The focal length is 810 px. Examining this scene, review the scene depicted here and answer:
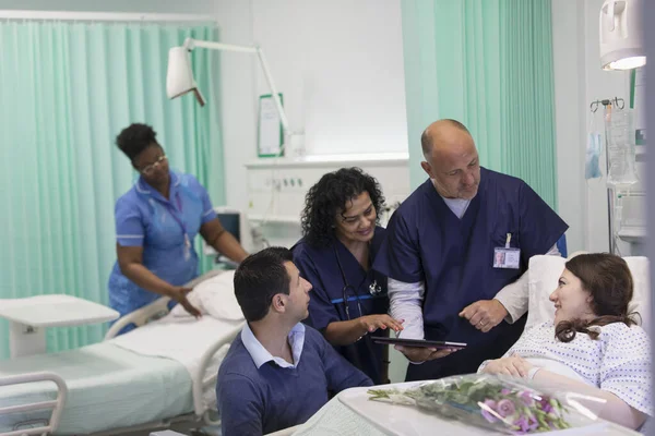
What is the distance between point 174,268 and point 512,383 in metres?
2.57

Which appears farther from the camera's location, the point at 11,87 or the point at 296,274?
the point at 11,87

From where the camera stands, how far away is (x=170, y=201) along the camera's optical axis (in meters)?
3.74

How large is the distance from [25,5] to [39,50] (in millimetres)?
818

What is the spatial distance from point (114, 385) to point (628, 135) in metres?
2.05

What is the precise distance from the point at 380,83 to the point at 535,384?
2.96 meters

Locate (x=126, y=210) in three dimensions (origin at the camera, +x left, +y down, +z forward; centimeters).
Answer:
(91, -3, 363)

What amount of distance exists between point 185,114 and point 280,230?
0.93 m

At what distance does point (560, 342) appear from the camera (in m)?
1.93

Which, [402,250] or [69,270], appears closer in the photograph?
[402,250]

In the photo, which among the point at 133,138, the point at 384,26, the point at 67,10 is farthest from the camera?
the point at 67,10

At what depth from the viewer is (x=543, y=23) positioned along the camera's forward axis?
123 inches

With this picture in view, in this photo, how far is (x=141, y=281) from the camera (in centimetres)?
356

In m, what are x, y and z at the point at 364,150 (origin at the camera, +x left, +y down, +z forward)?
(-0.20, -0.37, 4.45)

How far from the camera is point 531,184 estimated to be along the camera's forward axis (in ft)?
10.3

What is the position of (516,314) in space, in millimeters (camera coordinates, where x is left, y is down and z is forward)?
(-556, 284, 2369)

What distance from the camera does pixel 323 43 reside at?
4652mm

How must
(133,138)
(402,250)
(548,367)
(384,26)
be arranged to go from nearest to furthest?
(548,367), (402,250), (133,138), (384,26)

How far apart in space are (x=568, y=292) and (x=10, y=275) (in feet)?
10.9

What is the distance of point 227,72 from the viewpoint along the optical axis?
17.2 feet

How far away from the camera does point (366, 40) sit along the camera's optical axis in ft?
14.3

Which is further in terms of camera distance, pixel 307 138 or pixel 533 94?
pixel 307 138

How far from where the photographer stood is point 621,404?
1710 millimetres
